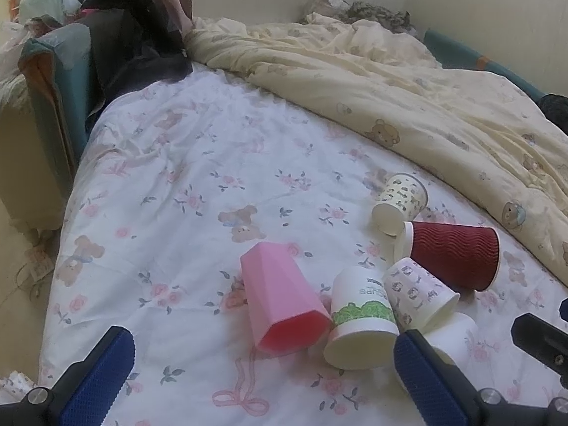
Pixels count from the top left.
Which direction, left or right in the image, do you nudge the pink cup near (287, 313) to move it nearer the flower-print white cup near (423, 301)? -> right
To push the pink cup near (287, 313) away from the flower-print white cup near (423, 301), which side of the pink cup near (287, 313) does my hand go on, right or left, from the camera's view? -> right
